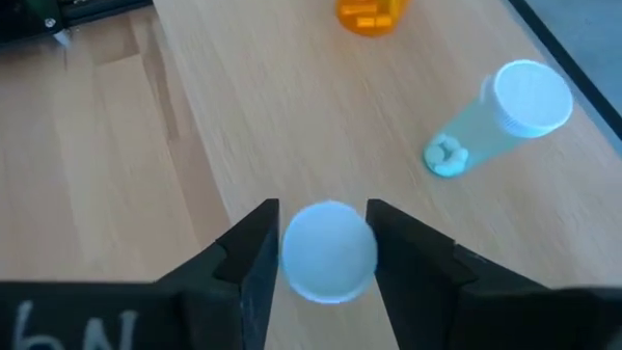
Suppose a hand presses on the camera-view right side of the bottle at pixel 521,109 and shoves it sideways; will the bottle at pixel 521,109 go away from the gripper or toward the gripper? toward the gripper
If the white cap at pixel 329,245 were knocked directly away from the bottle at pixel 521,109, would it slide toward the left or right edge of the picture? left
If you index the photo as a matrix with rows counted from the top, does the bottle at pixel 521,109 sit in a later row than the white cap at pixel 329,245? no
